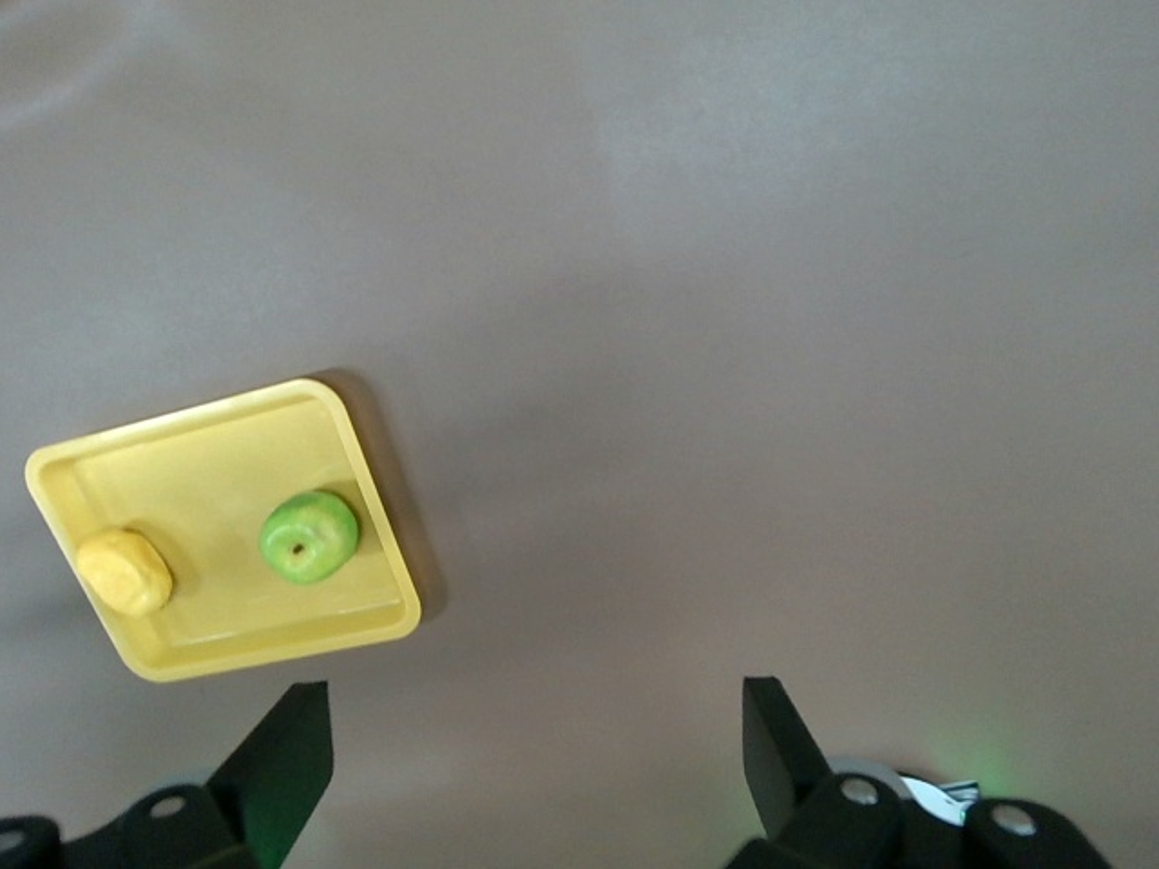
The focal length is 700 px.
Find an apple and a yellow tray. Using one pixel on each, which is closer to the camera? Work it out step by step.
Apple: at (308, 542), depth ≈ 61.7 cm
Yellow tray: at (194, 478), depth ≈ 68.1 cm
Compare the depths: 61.7 < 68.1
Answer: apple
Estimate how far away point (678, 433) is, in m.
0.616
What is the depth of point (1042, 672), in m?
0.656
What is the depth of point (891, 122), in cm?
51.9
